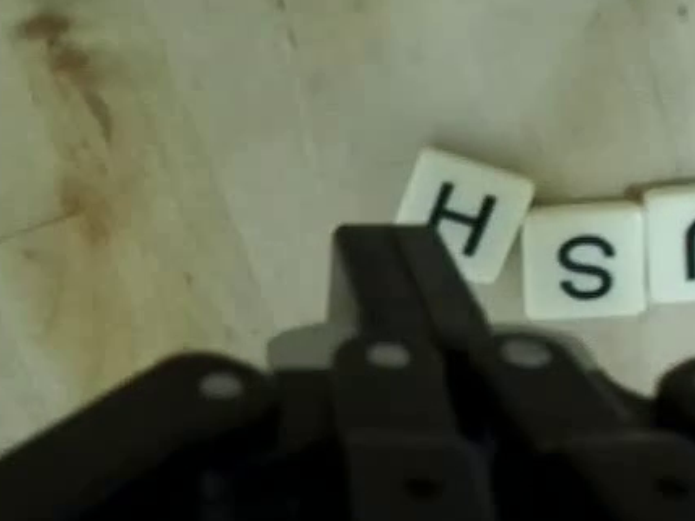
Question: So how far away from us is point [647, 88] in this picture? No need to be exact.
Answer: About 189mm.

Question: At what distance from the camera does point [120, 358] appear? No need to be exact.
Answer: About 210mm.

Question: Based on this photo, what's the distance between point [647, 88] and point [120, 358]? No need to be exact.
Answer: About 98mm.

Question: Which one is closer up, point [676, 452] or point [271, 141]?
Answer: Point [676, 452].

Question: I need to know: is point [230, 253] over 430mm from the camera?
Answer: Nope.

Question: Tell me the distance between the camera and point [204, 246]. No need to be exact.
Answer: About 201mm.

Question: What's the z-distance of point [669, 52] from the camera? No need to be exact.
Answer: About 187mm.

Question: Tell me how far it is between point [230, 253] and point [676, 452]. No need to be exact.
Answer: About 105mm.

